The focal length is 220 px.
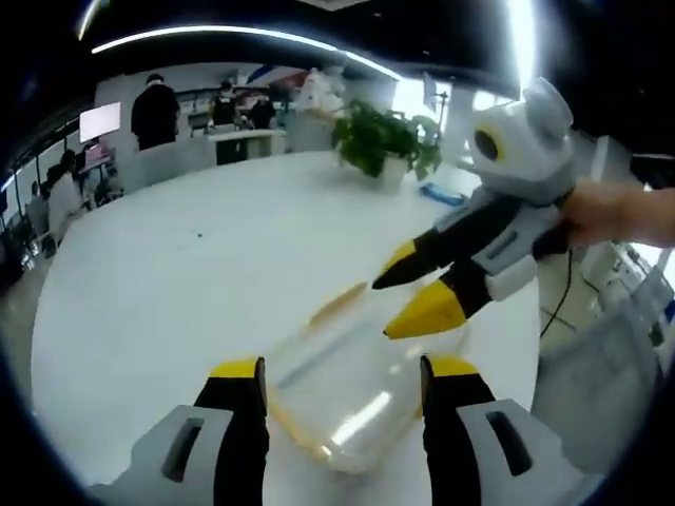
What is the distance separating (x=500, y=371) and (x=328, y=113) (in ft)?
4.835

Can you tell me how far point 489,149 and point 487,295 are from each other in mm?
93

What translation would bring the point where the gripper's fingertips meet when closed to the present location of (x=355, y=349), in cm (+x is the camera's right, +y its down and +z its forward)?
(1.6, 5.4, 11.0)

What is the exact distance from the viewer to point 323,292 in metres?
0.304

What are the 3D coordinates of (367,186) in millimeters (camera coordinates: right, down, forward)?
(80, -237, 739)

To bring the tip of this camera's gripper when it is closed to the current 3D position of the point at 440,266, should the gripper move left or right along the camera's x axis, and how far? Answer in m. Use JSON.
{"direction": "right", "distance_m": 0.080}

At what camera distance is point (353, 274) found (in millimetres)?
344

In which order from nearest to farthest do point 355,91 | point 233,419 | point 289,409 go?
1. point 233,419
2. point 289,409
3. point 355,91

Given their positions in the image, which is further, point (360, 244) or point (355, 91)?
point (355, 91)

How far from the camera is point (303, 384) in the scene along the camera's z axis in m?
0.193

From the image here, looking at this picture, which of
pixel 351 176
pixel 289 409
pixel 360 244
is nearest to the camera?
pixel 289 409

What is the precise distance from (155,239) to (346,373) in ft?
1.570

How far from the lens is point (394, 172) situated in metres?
0.619

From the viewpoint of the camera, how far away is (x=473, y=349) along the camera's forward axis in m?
0.234

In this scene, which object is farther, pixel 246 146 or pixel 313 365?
pixel 246 146

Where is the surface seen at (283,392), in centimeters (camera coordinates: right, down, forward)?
(-5.9, 13.2, 18.2)

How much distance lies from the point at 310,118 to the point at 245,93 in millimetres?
3020

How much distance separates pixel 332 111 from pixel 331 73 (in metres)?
0.285

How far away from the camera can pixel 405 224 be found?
51.5 cm

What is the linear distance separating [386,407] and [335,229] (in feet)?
1.146

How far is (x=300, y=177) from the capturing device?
767mm

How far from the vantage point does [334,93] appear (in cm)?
116.2

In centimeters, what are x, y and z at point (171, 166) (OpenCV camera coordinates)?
(-72.4, -37.5, 67.7)

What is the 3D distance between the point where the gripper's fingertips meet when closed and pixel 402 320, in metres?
0.039

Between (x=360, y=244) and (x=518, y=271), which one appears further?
(x=360, y=244)

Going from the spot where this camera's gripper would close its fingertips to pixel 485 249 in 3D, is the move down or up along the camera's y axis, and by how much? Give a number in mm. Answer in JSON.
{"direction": "up", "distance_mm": 54}

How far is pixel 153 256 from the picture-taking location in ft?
1.057
